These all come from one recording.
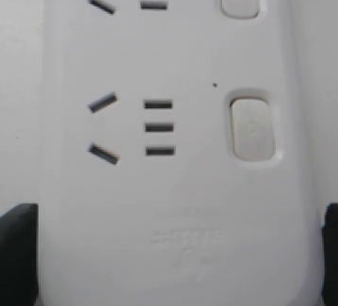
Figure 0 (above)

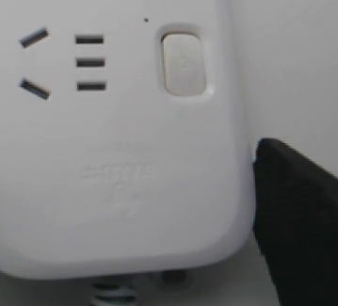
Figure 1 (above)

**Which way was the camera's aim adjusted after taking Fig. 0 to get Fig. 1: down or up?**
Down.

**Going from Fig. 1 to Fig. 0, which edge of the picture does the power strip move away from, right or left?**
Left.

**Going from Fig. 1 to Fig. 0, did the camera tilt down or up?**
Up.

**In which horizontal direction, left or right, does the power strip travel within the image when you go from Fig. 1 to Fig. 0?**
Right.

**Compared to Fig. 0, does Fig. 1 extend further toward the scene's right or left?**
Right.

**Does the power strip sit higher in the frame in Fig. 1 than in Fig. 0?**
Yes.

